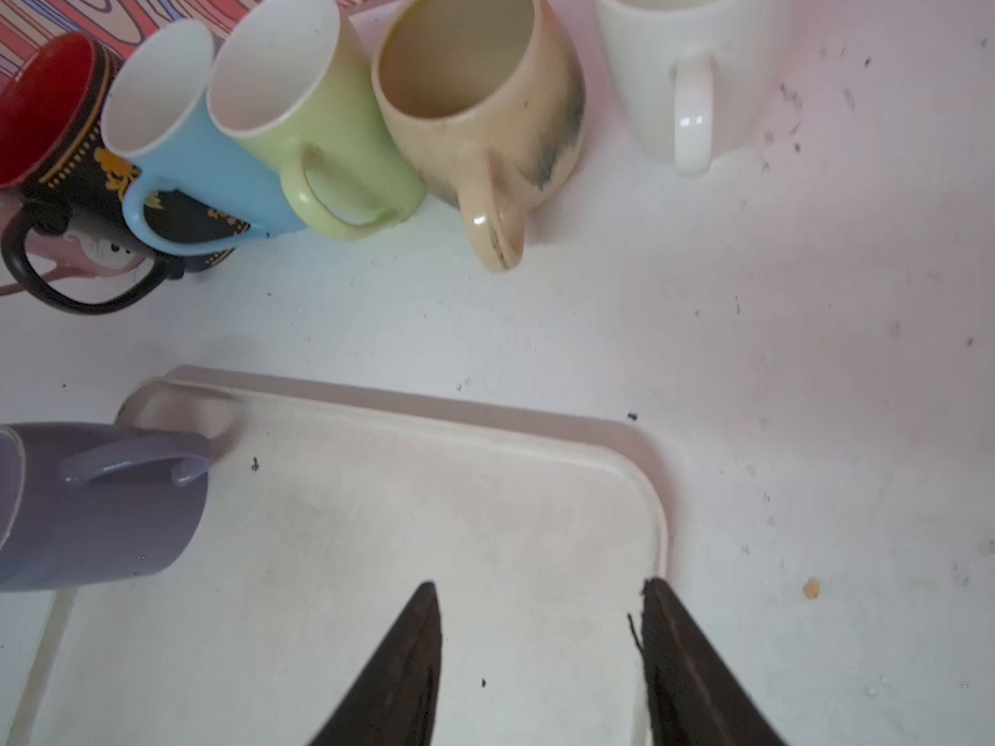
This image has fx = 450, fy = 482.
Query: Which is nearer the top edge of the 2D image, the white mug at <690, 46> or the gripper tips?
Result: the white mug at <690, 46>
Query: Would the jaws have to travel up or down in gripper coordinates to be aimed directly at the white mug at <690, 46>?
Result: up
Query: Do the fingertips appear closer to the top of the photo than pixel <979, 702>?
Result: yes
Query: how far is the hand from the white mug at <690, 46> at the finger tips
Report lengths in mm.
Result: 175mm
